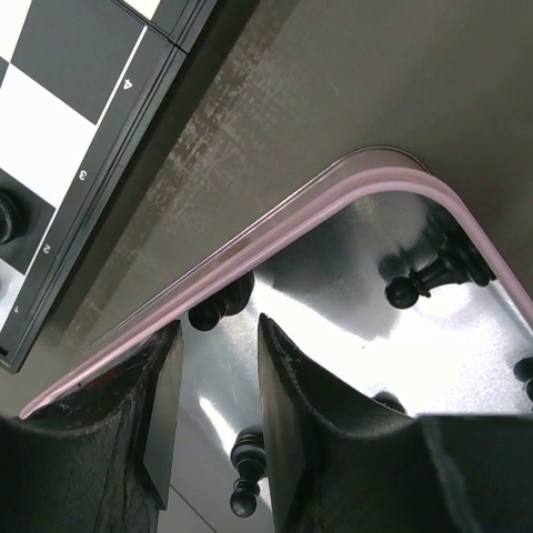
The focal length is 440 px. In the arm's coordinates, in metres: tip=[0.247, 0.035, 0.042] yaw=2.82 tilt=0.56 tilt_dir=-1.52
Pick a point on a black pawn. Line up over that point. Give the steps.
Black pawn: pixel (220, 302)
Spot straight below the gripper: (223, 322)
Offset right in the picture ~ 0.000 m
Offset up in the picture ~ 0.009 m
Picture right, in the arm's axes = (cos(yaw), sin(yaw)) = (cos(2.82), sin(2.82)) = (-0.949, 0.316)
Picture up, in the arm's axes = (-sin(yaw), cos(yaw)) = (-0.316, -0.949)
Move = offset right * picture right + offset up * picture up = 0.000 * (-0.949, 0.316) + 0.009 * (-0.316, -0.949) = (-0.003, -0.009) m
Target = tip + move = (0.247, 0.035) + (-0.003, -0.009) = (0.244, 0.026) m
Length of the move = sqrt((-0.003)**2 + (-0.009)**2) = 0.009 m
Lined up already (within 0.02 m)? 0.009 < 0.02, so yes
